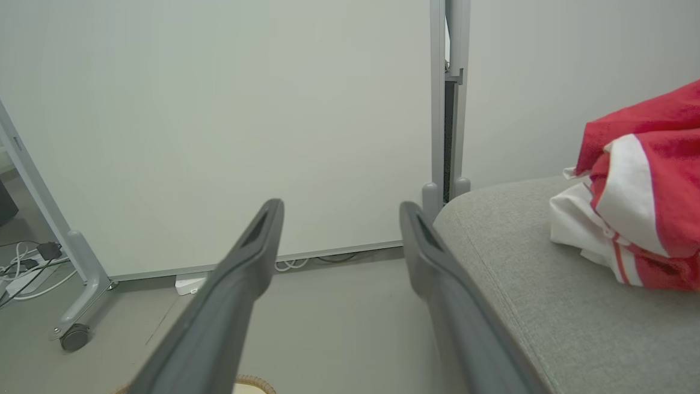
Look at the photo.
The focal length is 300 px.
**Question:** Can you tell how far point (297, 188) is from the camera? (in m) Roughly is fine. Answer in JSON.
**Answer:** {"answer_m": 0.72}

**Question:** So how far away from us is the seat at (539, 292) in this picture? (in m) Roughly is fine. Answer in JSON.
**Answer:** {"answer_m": 0.27}

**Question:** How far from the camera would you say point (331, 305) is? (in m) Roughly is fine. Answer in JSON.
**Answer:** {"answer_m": 0.74}

